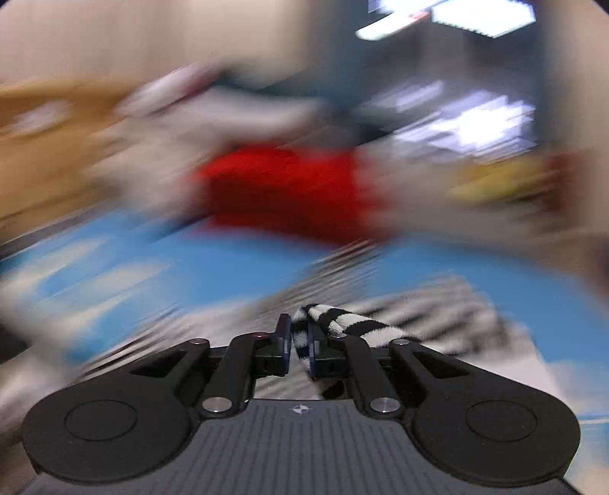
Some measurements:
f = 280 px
Along the viewing direction, how far away is point (225, 23)? Roughly is fine. Reply in plain English. 1.18 m, roughly.
Please tell me the depth of point (315, 54) as seen from the camera. Roughly is fine. Reply in plain English. 1.52 m or so.
What's the depth to point (156, 288)? Roughly is fine. Reply in plain English. Looks like 0.59 m.
Depth reading at point (201, 104)? Roughly is fine. Reply in plain English. 0.90 m or so.
